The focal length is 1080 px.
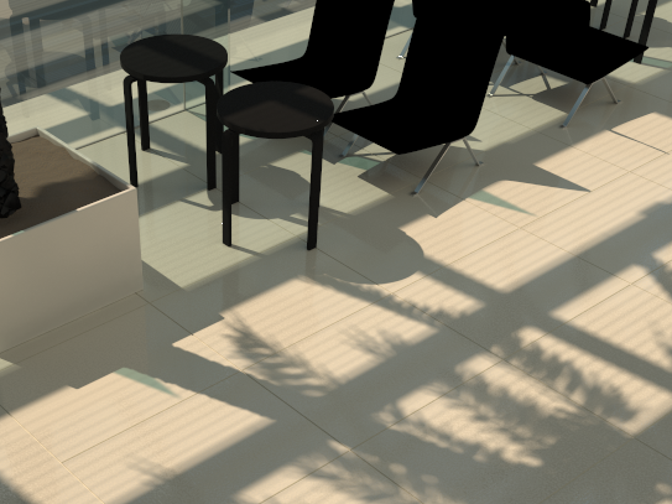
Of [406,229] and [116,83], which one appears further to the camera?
[116,83]

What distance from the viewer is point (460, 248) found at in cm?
684

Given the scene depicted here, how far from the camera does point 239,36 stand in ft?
27.6

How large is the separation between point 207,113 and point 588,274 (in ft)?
8.29

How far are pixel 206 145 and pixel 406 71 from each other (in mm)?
1455

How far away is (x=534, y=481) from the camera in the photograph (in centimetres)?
509

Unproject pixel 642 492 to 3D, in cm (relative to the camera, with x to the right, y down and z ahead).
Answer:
(143, 111, 507)

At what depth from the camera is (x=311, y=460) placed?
16.8 feet

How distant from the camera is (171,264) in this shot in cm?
653

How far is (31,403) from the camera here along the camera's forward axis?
5357 millimetres

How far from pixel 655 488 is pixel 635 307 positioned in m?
1.50

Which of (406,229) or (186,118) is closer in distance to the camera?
(406,229)

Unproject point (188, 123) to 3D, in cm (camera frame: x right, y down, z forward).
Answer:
(-108, -92, 814)

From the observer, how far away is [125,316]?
605 cm

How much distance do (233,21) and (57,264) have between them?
316cm

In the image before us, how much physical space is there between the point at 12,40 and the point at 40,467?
3193 mm

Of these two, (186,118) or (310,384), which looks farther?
(186,118)

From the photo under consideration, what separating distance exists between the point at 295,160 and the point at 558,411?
2.95m

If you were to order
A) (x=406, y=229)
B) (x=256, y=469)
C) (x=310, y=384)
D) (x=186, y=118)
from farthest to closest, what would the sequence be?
1. (x=186, y=118)
2. (x=406, y=229)
3. (x=310, y=384)
4. (x=256, y=469)

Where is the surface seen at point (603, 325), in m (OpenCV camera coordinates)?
(1.47, 0.42, 6.22)

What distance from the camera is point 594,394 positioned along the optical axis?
5.68 m

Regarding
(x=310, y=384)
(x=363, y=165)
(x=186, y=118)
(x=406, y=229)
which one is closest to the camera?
(x=310, y=384)

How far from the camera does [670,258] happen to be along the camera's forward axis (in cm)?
685
